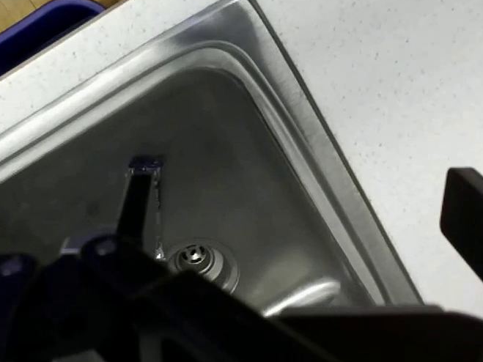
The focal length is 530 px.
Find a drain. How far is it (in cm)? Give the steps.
Location: (201, 256)
Opposite edges: (172, 247), (239, 273)
Apparent span = sqrt((239 - 172)**2 + (273 - 247)**2) = 72 px
True span ~ 10.2 cm
Distance from the camera = focal length * true span / apparent span = 530 * 10.2 / 72 = 75.1 cm
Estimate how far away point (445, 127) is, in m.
0.554
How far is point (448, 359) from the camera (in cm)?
8.4
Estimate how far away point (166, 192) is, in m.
0.675
